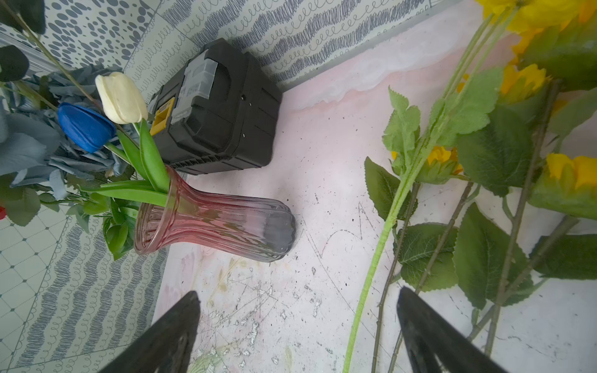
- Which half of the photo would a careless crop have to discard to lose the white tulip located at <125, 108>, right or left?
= left
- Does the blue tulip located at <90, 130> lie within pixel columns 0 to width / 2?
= yes
